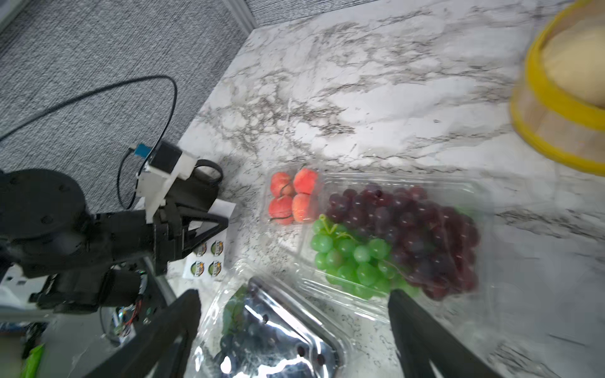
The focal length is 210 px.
> Distance between end-effector fingertips and the white sticker sheet located at (210, 258)?
Options: 0.097 metres | 0.230 metres | 0.149 metres | 0.354 metres
0.354 metres
